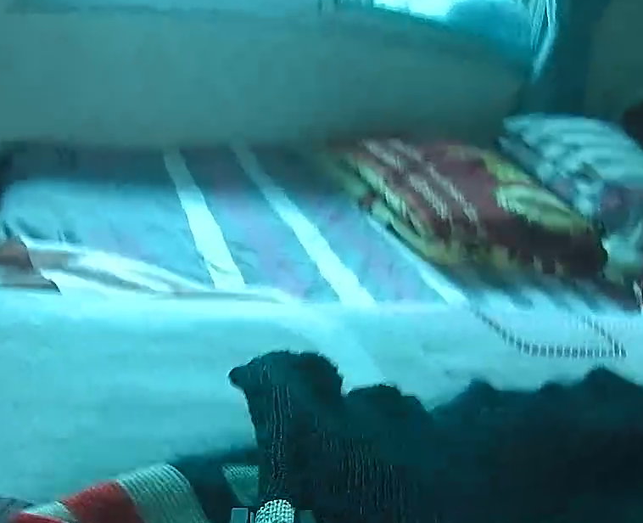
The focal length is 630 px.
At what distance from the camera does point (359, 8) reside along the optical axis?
1.804 meters

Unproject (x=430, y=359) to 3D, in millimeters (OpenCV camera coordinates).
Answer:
(57, 50, 326)

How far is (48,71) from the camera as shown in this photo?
1.516m

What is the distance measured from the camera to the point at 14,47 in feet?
4.769

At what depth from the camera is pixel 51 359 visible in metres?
0.253

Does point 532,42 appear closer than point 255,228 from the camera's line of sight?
No

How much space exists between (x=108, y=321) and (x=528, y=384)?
218 mm

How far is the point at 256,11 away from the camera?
1.686 m

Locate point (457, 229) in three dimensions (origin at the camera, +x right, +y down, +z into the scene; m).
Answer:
(0.271, -0.068, 1.247)

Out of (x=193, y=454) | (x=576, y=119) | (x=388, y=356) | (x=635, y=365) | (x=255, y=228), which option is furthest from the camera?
(x=576, y=119)

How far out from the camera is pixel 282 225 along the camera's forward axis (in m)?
1.294

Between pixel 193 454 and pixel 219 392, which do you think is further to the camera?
pixel 219 392

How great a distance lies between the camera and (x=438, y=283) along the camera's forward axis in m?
1.167

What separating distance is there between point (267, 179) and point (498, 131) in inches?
36.38

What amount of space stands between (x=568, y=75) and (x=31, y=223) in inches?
70.71

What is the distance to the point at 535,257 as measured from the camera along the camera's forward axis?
52.66 inches

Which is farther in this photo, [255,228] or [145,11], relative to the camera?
[145,11]

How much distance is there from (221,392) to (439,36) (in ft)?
6.199

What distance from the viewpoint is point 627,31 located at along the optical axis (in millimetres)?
2023

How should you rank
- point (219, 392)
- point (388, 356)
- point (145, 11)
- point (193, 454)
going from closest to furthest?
1. point (193, 454)
2. point (219, 392)
3. point (388, 356)
4. point (145, 11)

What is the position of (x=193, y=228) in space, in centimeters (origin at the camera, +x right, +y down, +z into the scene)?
(-24.0, -6.5, 118.9)

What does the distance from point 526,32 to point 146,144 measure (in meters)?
1.496

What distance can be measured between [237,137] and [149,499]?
5.496 feet
